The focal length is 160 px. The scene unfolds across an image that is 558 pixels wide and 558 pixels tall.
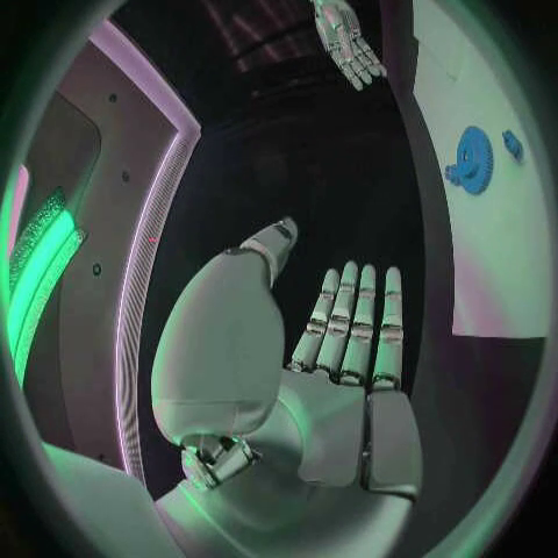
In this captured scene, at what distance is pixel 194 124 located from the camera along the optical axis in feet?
3.848

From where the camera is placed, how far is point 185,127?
3.825 feet

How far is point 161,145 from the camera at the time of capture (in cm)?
101.0
